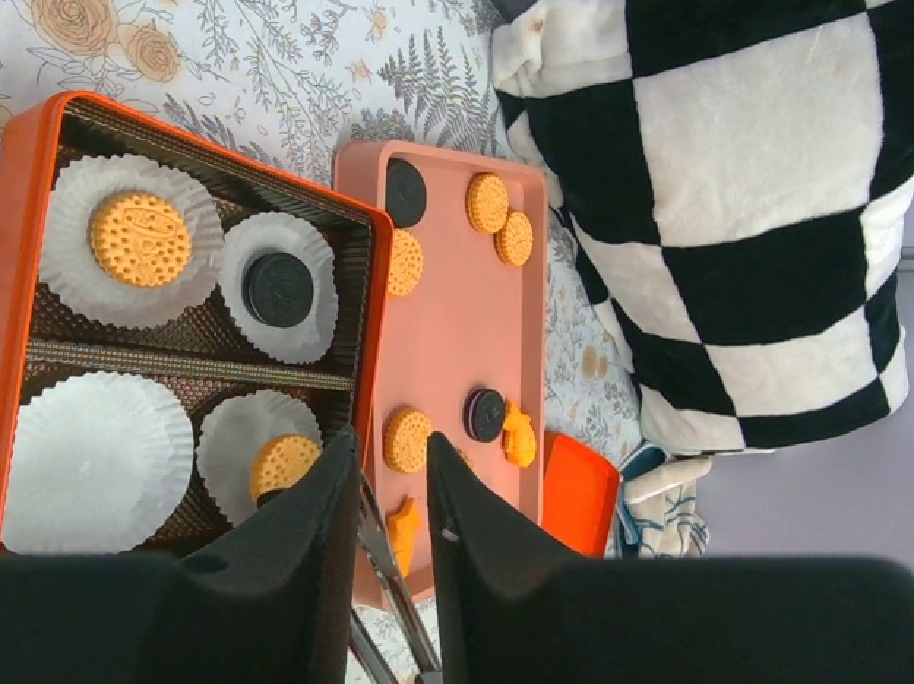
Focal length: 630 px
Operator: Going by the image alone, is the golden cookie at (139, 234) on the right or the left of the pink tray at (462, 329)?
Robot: left
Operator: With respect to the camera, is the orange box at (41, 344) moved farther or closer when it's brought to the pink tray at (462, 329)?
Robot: farther
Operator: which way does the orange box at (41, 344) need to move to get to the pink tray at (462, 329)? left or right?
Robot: right
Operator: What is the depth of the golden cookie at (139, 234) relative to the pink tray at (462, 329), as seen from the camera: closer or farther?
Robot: closer
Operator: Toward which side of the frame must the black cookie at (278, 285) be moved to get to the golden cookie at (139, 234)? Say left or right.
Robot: left
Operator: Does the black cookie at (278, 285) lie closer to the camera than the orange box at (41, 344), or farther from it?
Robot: farther
